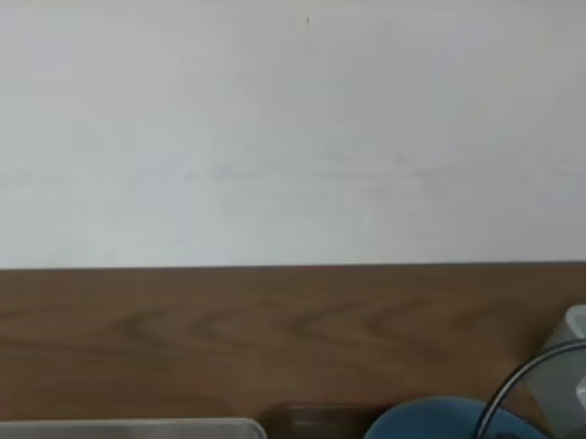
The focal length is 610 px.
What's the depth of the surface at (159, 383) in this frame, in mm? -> 637 mm or so.
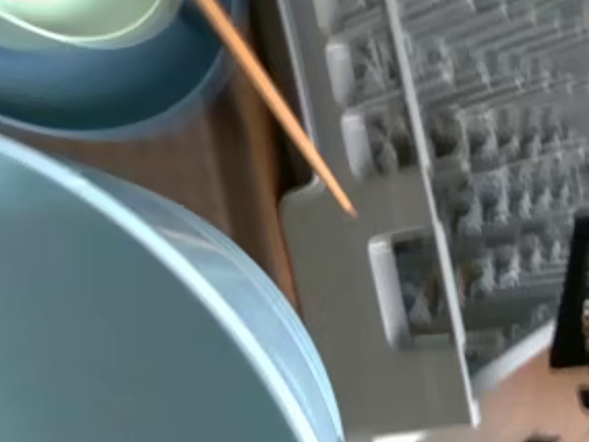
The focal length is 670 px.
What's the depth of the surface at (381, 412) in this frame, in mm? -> 377 mm or so.
